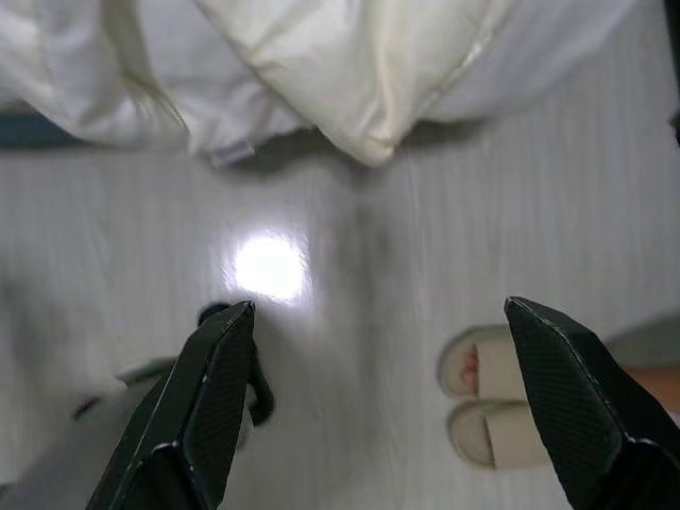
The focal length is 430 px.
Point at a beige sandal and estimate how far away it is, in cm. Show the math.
Location: (492, 435)
Edge pixels: (498, 403), (498, 469)
Size in the image = 469 − 403 = 66 px
Physical size ≈ 9.1 cm
Distance from the camera = focal length × physical size / size in the image = 430 × 9.1 / 66 = 59.3 cm
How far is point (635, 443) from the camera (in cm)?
6.5
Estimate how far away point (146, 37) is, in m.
0.240
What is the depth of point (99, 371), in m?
0.590
